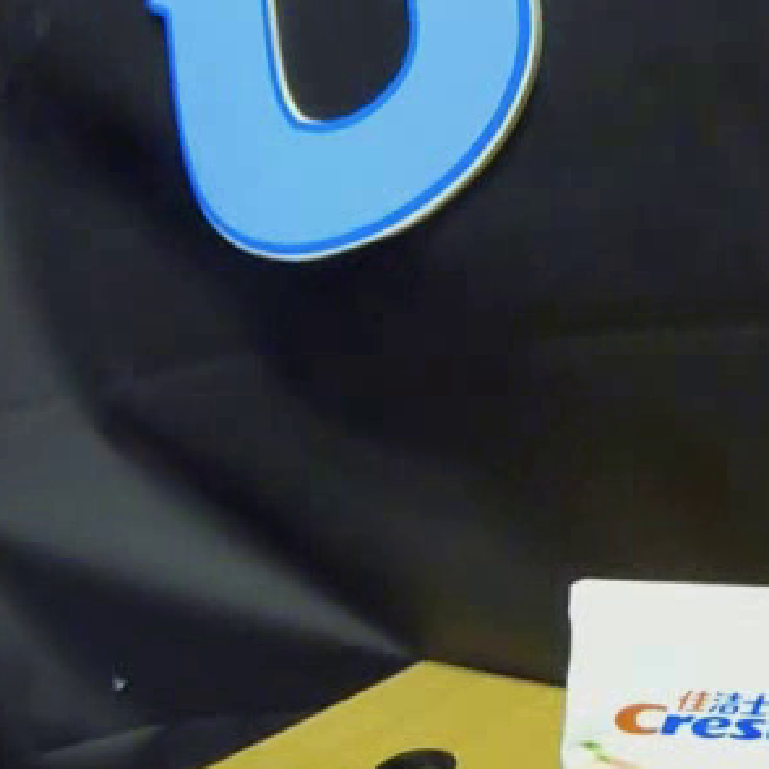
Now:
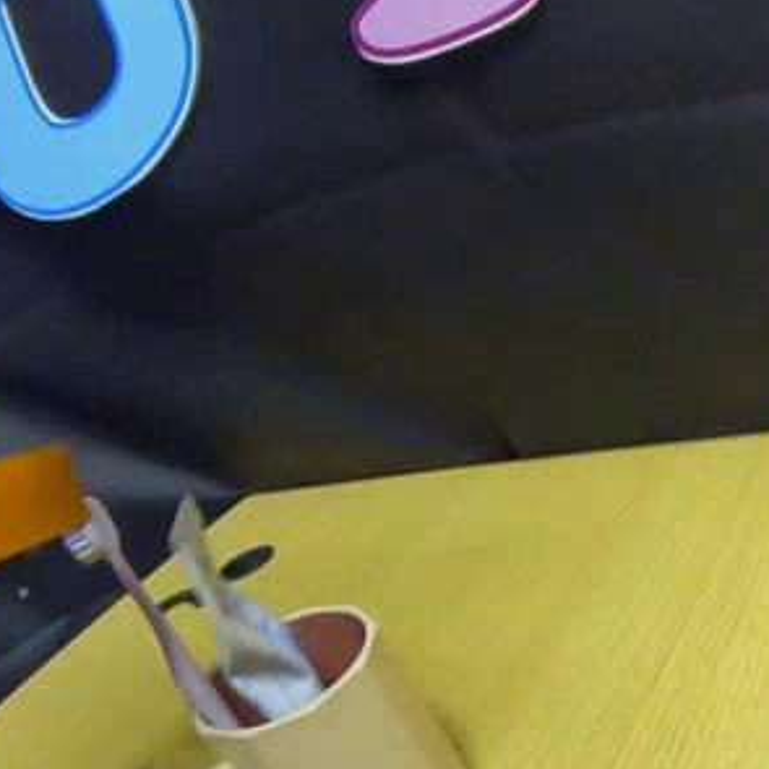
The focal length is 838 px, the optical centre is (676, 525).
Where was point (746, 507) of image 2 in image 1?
out of view
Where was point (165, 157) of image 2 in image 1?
[452, 202]
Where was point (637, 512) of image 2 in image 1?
out of view
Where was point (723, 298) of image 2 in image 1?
out of view
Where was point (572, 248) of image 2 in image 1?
out of view
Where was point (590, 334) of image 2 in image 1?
out of view
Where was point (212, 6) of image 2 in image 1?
out of view
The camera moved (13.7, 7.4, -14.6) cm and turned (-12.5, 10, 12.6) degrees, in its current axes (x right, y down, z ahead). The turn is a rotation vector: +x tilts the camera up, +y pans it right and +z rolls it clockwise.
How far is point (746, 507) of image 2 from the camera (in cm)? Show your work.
Same point in image 1: out of view, so can't triangulate
Estimated depth ~ 46.5 cm
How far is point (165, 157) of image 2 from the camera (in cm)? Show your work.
Same point in image 1: (452, 202)
Lens distortion: too large to triangulate
Estimated depth ~ 44.0 cm
